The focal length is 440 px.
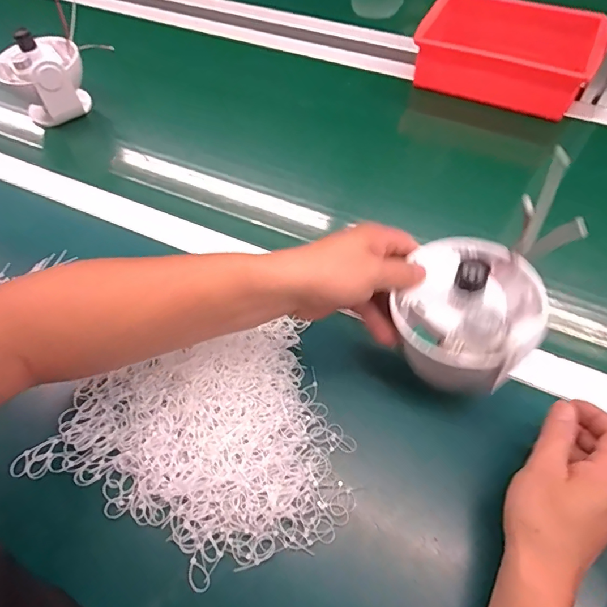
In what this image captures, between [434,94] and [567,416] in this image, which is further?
[434,94]

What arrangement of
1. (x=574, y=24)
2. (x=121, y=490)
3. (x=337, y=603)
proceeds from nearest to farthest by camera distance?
(x=337, y=603) → (x=121, y=490) → (x=574, y=24)

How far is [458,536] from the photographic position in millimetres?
349

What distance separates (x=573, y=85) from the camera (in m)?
0.579

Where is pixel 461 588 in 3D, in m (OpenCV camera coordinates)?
(0.117, 0.211, 0.326)

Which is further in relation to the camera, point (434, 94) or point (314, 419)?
point (434, 94)

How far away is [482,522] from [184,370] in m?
0.281

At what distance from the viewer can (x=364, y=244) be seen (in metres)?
0.339

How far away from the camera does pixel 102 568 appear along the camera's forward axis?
1.139ft

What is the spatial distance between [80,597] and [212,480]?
5.16 inches

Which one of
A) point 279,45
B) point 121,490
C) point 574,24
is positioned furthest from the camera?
point 279,45

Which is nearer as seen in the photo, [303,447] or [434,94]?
[303,447]

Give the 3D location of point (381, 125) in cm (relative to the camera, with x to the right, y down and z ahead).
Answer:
(12.7, -28.8, 72.2)

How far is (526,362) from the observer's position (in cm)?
48.4

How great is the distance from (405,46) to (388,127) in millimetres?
163

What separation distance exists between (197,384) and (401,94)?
567mm

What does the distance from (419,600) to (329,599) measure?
0.068m

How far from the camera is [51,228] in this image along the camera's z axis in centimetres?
56.8

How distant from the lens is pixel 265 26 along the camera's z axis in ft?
2.641

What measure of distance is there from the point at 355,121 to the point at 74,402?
1.918 ft

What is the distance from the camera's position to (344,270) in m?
0.330

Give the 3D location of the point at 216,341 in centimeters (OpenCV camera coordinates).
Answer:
(-8.2, 3.6, 41.2)

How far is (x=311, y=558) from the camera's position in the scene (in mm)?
354
